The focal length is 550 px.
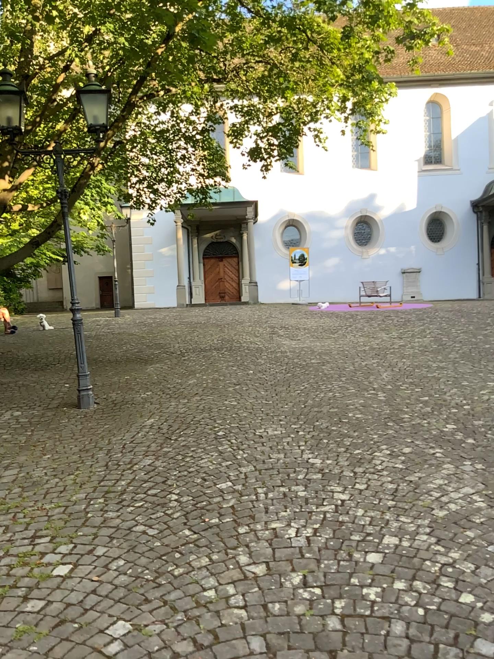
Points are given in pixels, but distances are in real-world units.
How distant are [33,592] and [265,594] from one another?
1000mm

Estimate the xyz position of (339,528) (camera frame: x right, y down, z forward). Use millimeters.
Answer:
(465, 1020, 2717)

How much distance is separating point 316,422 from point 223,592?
8.26 ft

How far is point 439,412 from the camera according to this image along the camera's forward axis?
15.2 ft

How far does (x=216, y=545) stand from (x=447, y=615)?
3.56 ft

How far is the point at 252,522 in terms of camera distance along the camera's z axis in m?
2.83

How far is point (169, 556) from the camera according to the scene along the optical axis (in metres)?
2.57

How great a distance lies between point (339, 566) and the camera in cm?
237

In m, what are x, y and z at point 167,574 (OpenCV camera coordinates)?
(-0.35, 1.11, 2.42)

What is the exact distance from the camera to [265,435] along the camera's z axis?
14.3 ft

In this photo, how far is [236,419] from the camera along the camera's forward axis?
487 centimetres

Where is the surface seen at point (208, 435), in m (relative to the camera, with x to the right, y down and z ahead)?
(-0.31, 0.92, 4.48)

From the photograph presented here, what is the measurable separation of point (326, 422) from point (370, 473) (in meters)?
1.24

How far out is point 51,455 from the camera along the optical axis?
14.3 ft

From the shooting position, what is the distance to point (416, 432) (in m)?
4.15

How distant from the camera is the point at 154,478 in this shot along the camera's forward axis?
142 inches
